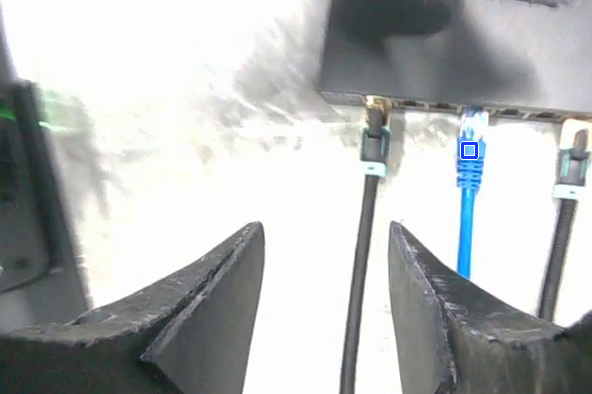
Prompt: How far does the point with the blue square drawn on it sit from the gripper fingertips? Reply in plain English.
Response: Something like 0.090m.

